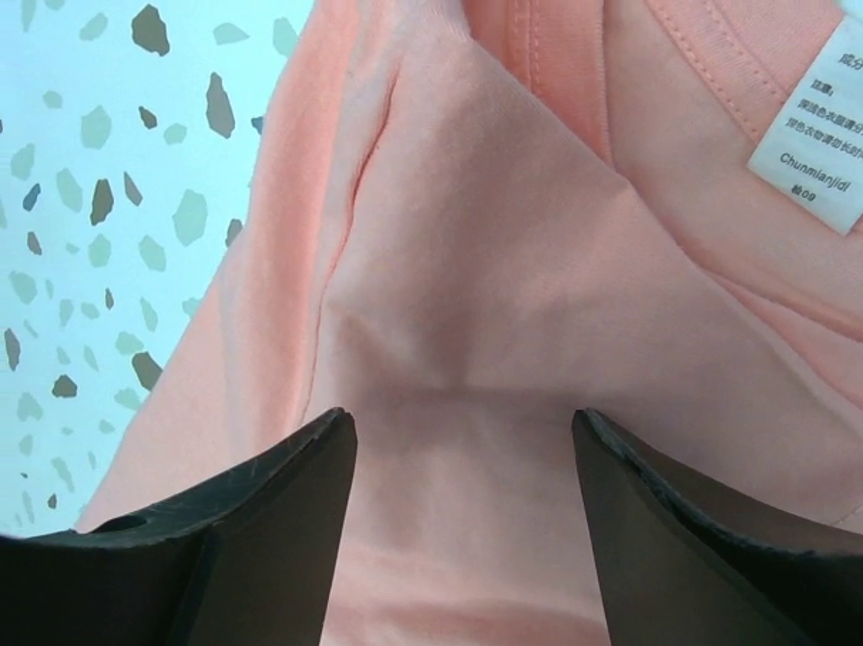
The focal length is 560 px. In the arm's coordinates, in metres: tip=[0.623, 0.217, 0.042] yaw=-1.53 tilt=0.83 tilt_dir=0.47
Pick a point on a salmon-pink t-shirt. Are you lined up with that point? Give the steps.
Salmon-pink t-shirt: at (514, 228)
Spot straight below the gripper: (476, 409)
Offset right in the image ≈ 0.013 m
Offset up in the image ≈ 0.049 m
Image right, in the arm's axes = (cos(yaw), sin(yaw)) = (cos(-1.53), sin(-1.53)) = (0.041, -0.999)
Image up, in the arm's axes = (-sin(yaw), cos(yaw)) = (0.999, 0.041)
Move = offset right × image right + offset up × image up = 0.013 × (0.041, -0.999) + 0.049 × (0.999, 0.041) = (0.049, -0.011) m
Goal = tip + move = (0.623, 0.217) + (0.049, -0.011) = (0.672, 0.206) m
Distance to move = √(0.049² + (-0.011)²) = 0.050 m
Lined up (within 0.02 m)? 0.050 ≥ 0.02, so no
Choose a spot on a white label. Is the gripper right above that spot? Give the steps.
White label: at (836, 141)
Spot straight below the gripper: (476, 409)
Offset right in the image ≈ 0.083 m
Offset up in the image ≈ 0.067 m
Image right, in the arm's axes = (cos(yaw), sin(yaw)) = (cos(-1.53), sin(-1.53)) = (0.041, -0.999)
Image up, in the arm's axes = (-sin(yaw), cos(yaw)) = (0.999, 0.041)
Move = offset right × image right + offset up × image up = 0.083 × (0.041, -0.999) + 0.067 × (0.999, 0.041) = (0.070, -0.080) m
Goal = tip + move = (0.623, 0.217) + (0.070, -0.080) = (0.693, 0.137) m
Distance to move = √(0.070² + (-0.080)²) = 0.106 m
Lined up (within 0.02 m)? 0.106 ≥ 0.02, so no
